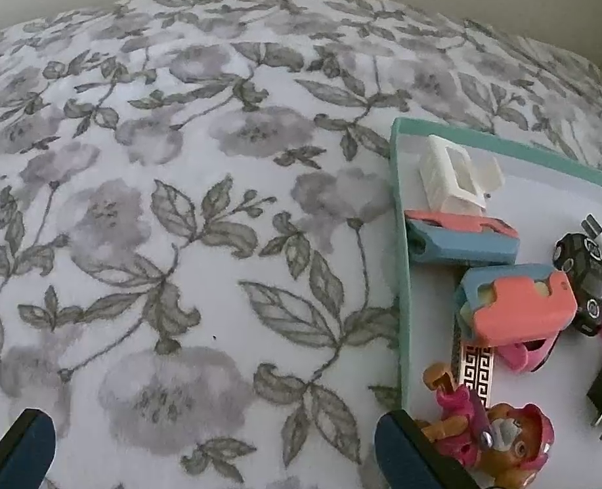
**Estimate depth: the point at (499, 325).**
17.8 centimetres

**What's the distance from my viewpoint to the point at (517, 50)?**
42.0 centimetres

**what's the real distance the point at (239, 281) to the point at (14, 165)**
22.4 centimetres

